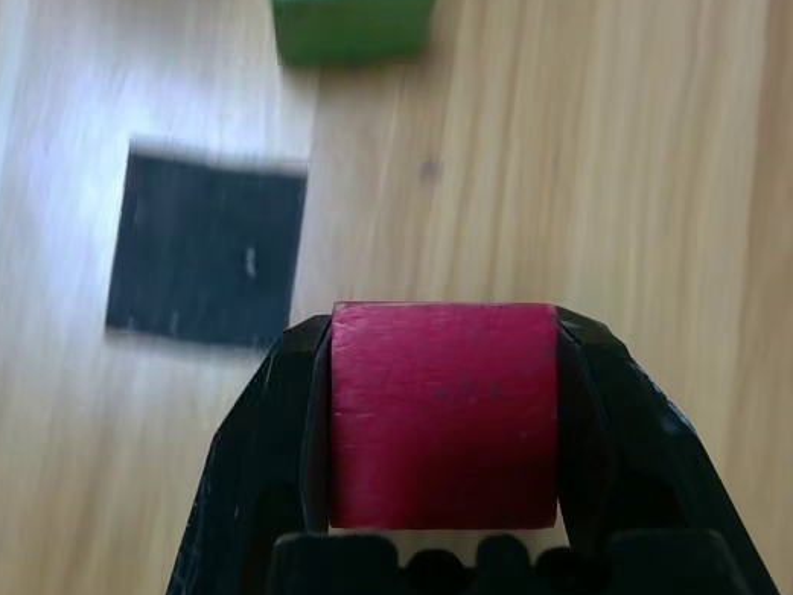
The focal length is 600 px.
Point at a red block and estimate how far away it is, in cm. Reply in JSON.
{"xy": [443, 437], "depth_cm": 10.5}
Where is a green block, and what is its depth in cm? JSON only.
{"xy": [352, 3], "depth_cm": 14.1}
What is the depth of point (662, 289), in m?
0.18
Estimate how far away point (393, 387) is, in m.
0.11
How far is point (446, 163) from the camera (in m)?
0.17
